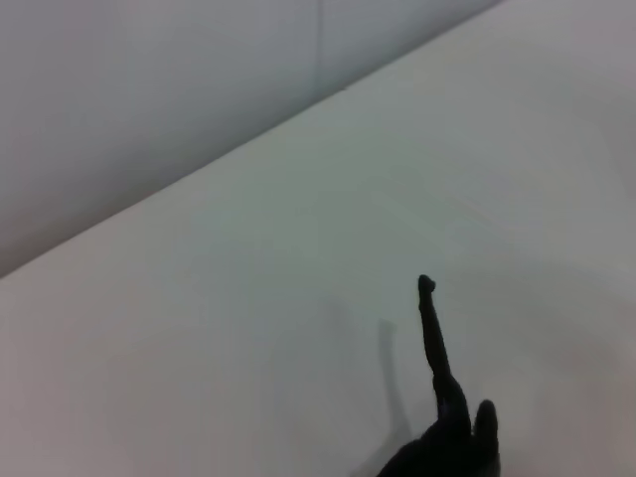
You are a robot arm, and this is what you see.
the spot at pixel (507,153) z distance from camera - 37cm
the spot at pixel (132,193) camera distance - 37cm
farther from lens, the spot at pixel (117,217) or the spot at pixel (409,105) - The spot at pixel (409,105)
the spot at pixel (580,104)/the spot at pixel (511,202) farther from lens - The spot at pixel (580,104)
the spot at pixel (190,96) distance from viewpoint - 36cm
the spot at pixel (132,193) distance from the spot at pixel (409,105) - 19cm
